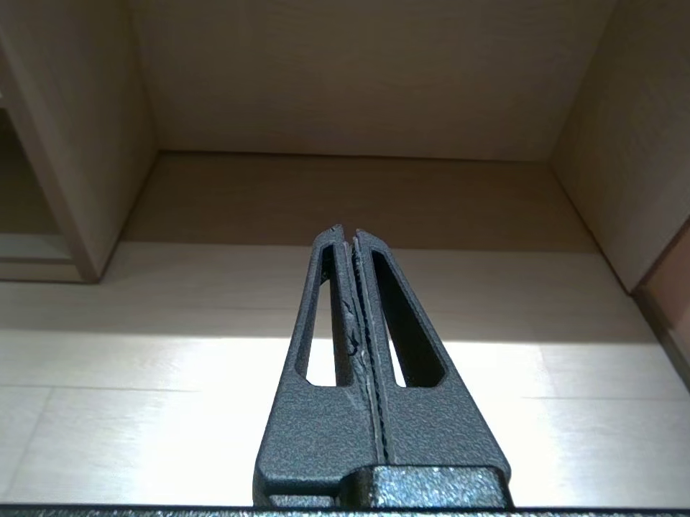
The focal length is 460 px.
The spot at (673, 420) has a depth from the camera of 855 mm.
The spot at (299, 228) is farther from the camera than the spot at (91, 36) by 256 mm.
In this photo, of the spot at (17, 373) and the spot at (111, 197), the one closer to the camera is the spot at (17, 373).
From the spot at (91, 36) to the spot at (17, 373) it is 659 mm.
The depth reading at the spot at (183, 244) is 1067 mm.
